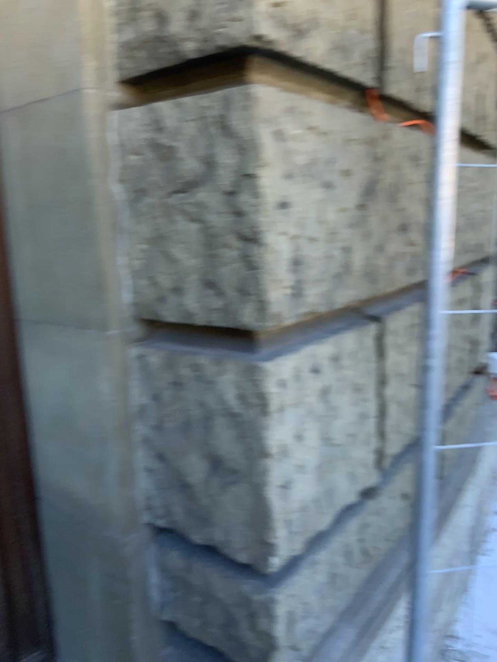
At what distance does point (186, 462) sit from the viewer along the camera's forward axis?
126 centimetres

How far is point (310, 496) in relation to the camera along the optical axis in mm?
1245

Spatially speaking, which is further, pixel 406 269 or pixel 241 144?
pixel 406 269

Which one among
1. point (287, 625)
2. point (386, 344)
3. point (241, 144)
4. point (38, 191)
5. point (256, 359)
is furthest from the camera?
point (386, 344)

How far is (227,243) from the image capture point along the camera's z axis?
3.51 feet

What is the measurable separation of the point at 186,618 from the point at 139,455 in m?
0.42

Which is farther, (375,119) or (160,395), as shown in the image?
(375,119)

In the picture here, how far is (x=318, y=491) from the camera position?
1.28 meters

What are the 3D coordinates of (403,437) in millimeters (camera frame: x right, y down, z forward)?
(476, 334, 1722)

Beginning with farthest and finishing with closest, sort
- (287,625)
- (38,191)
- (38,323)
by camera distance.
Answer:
(38,323) → (38,191) → (287,625)

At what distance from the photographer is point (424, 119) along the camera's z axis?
66.3 inches

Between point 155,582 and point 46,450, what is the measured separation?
45 cm

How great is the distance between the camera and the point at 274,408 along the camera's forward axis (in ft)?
3.65

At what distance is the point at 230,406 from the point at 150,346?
26 centimetres

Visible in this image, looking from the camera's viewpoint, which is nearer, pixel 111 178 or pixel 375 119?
pixel 111 178

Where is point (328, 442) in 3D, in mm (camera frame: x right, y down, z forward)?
(185, 265, 1306)

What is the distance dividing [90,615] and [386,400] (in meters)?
0.99

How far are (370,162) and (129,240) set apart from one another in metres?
0.62

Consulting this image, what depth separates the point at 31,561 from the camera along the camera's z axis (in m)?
1.59

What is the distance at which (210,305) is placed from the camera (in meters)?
1.12

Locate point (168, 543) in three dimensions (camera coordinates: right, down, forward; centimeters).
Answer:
(-20, 53, 139)

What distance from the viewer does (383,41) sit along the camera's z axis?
139cm

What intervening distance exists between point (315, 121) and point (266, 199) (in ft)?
0.81
